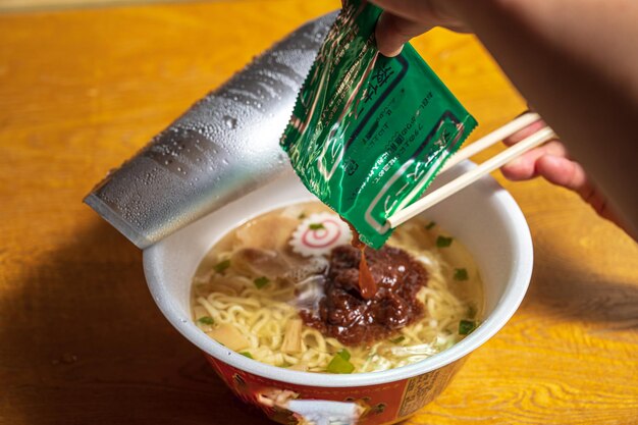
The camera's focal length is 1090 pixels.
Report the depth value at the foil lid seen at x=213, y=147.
The depth is 16.5 in.
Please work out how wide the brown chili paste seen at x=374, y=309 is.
Just about 1.9 in.
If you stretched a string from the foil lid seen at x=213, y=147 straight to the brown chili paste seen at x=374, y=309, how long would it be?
Best guess: 3.4 in.
